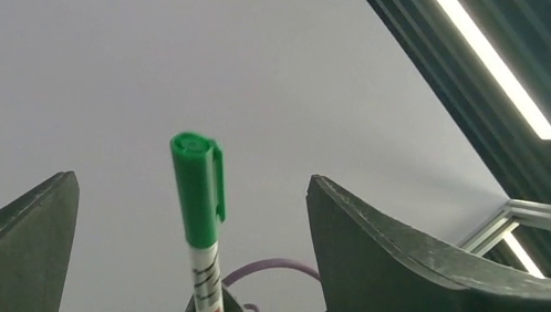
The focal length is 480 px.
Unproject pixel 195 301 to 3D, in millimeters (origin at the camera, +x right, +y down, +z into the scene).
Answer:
(-30, 54, 179)

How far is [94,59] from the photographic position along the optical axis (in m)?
0.785

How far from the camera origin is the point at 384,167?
90.3cm

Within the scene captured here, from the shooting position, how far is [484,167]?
0.940 metres

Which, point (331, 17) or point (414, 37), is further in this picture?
point (414, 37)

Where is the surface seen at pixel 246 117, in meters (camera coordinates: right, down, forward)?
(-0.054, -0.068, 0.845)

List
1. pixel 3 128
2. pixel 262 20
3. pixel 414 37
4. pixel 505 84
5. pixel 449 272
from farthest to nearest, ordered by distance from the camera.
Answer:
pixel 414 37, pixel 505 84, pixel 262 20, pixel 3 128, pixel 449 272

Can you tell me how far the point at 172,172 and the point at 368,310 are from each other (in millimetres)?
743

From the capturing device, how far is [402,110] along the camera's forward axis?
0.909 metres

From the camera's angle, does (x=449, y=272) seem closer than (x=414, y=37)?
Yes

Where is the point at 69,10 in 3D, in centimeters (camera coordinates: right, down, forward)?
(-36.0, -25.4, 77.4)

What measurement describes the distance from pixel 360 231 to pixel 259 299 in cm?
78.9

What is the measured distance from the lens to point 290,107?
0.863 meters

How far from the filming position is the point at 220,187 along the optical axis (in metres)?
0.148

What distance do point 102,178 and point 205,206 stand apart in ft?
2.316

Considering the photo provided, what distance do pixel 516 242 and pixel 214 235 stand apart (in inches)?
158.96

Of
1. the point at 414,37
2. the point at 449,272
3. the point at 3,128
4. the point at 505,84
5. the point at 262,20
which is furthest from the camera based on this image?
the point at 414,37

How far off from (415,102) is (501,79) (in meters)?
2.016

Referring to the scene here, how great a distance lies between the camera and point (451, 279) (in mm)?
77

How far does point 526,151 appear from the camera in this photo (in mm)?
2989

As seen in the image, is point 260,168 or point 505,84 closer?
point 260,168

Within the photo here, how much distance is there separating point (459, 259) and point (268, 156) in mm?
765

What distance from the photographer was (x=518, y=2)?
231.4 centimetres
